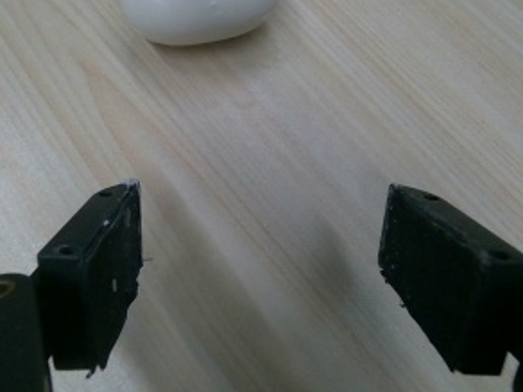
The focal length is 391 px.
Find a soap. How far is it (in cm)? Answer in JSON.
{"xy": [201, 0], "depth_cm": 11.2}
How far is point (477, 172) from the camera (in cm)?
12.6
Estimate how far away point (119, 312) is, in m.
0.078
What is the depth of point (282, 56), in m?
0.137
